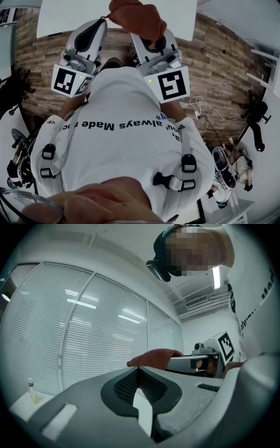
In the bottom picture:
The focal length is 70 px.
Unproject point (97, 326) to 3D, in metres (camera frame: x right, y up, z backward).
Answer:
(-0.470, 0.099, -0.648)

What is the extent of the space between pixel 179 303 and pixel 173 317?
1.087 meters

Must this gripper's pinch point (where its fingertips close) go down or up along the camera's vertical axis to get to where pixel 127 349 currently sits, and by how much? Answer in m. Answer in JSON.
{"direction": "down", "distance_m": 0.129}

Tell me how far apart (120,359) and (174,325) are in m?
2.092

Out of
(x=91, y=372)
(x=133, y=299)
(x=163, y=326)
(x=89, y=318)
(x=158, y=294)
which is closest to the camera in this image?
(x=91, y=372)

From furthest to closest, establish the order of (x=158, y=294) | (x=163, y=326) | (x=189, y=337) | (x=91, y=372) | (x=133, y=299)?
(x=189, y=337)
(x=158, y=294)
(x=163, y=326)
(x=133, y=299)
(x=91, y=372)

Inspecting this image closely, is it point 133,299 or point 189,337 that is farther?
point 189,337

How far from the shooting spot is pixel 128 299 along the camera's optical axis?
102.3cm

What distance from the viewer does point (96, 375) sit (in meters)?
0.534

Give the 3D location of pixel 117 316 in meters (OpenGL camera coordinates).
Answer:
(-0.301, 0.247, -0.830)

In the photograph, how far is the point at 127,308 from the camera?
3.145ft

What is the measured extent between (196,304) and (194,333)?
1.169 metres

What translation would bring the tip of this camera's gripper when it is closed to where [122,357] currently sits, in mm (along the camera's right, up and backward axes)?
(-221, -220, -655)

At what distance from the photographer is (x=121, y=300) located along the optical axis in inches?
36.08

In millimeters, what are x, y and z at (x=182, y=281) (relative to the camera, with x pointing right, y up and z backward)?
(1377, 1761, -1565)

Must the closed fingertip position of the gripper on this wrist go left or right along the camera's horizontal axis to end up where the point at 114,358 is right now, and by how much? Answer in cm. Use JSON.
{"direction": "left", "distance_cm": 29.8}

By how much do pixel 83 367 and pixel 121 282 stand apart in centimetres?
130.1

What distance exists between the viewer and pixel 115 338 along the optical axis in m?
0.761

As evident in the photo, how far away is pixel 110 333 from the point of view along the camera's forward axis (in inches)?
28.85

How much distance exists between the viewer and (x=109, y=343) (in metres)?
0.699

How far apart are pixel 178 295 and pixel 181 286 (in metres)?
0.428

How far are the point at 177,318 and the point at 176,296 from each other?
0.907 m

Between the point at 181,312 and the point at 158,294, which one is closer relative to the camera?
the point at 158,294

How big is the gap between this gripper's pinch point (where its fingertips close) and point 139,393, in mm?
874

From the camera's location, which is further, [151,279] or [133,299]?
[151,279]

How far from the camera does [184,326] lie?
269.7 centimetres

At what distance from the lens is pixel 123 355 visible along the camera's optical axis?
2.541 ft
